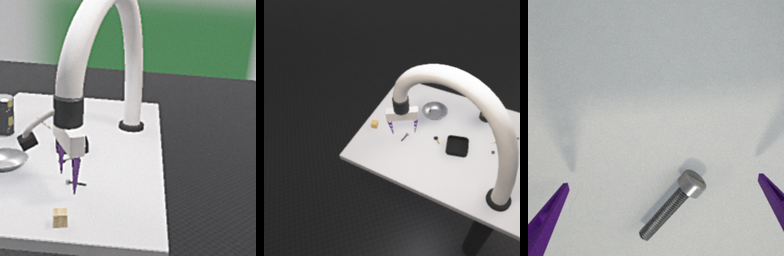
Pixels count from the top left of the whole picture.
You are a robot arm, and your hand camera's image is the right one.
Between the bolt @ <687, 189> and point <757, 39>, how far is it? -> 81 millimeters
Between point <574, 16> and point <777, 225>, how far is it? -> 174 millimeters
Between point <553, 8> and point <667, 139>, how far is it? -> 80 millimeters
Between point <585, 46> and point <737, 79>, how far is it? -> 73 millimeters
